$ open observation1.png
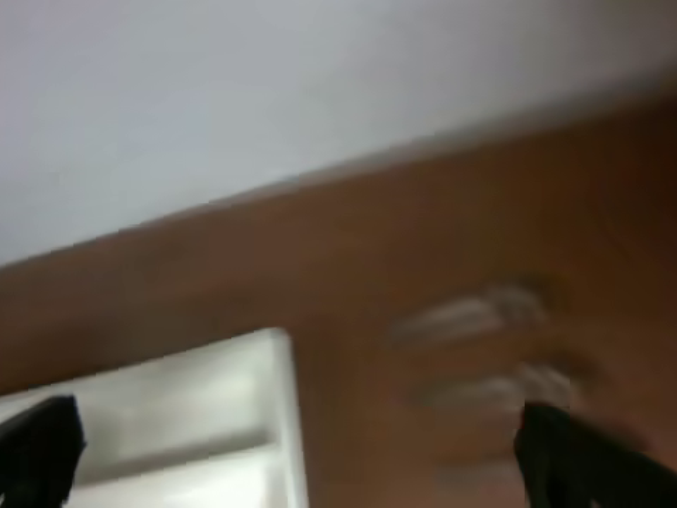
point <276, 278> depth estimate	59 centimetres
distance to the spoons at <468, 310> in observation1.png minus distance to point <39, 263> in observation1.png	-18 centimetres
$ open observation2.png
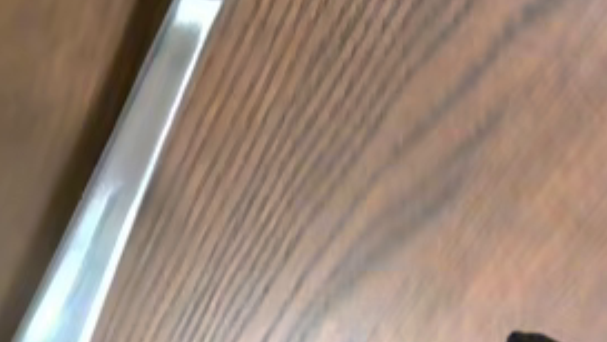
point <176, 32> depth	13 centimetres
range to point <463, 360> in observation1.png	48 centimetres
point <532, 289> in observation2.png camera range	18 centimetres
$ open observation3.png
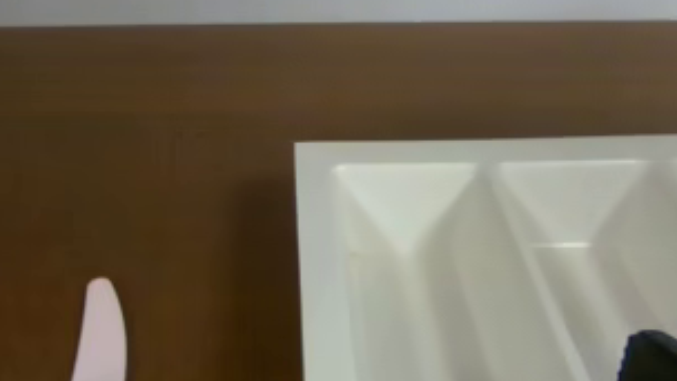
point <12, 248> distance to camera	36 centimetres
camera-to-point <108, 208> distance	39 centimetres
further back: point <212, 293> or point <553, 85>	point <553, 85>
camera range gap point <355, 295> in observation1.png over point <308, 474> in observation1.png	11 centimetres
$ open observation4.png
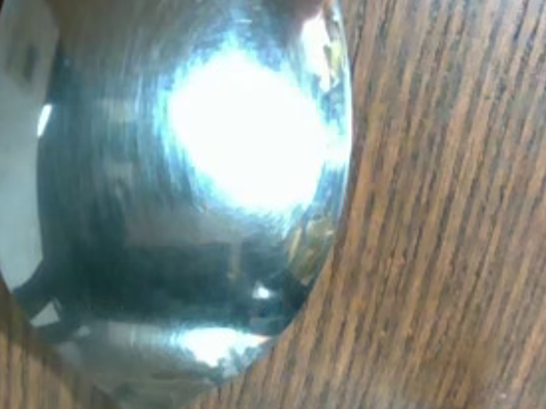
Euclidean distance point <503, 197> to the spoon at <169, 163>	5 centimetres
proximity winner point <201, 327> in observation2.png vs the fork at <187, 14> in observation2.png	the fork at <187, 14> in observation2.png
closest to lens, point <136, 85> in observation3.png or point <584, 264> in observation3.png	point <584, 264> in observation3.png
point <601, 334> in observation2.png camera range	19 centimetres
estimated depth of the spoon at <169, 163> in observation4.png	7 centimetres
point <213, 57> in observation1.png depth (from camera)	50 centimetres
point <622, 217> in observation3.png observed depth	37 centimetres
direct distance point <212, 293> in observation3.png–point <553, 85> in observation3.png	30 centimetres
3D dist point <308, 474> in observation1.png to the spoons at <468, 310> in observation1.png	24 centimetres
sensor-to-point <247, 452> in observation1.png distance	46 centimetres
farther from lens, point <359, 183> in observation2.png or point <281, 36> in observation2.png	point <359, 183> in observation2.png
